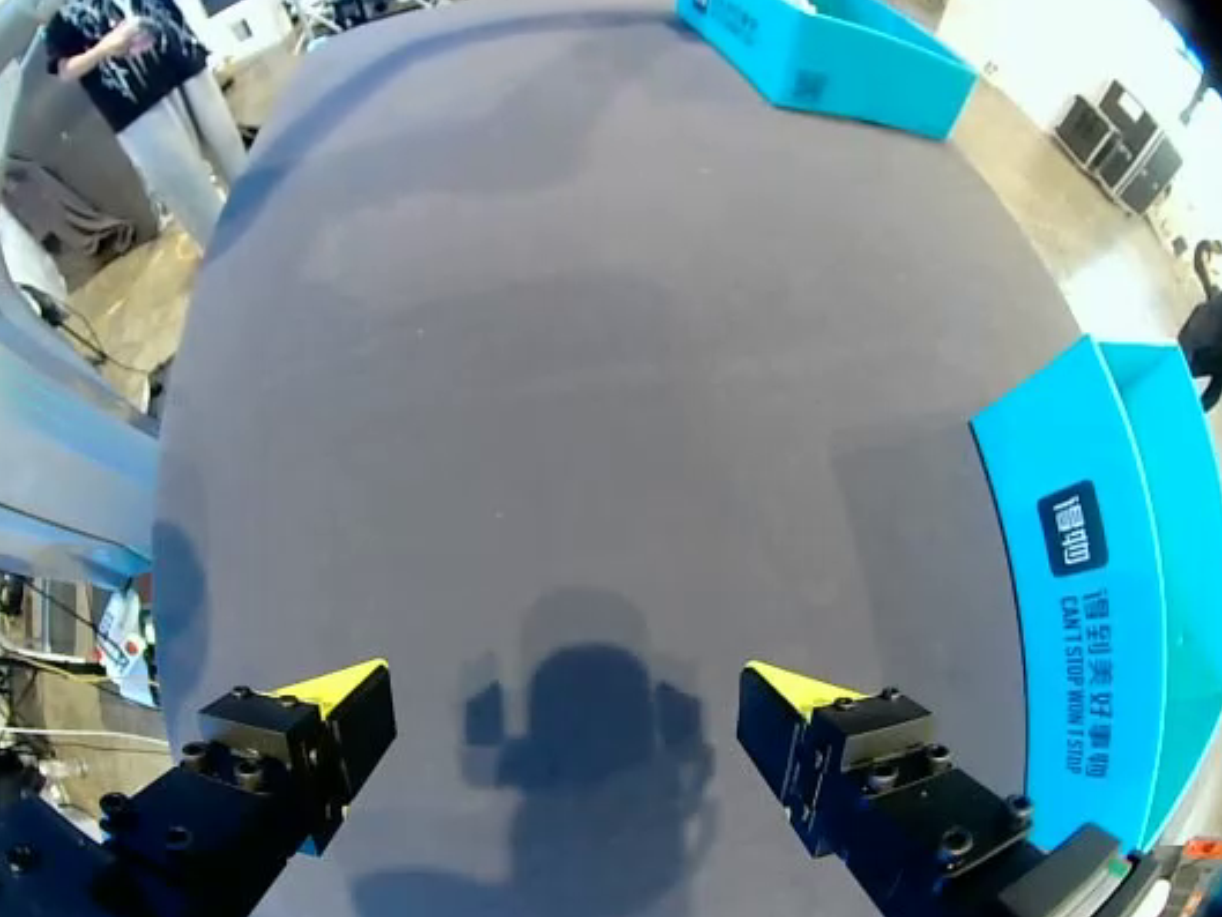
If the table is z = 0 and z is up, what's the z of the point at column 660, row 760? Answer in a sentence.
Its height is 0.0 centimeters.
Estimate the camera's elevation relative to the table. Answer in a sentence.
The camera is at 26.7 centimeters.
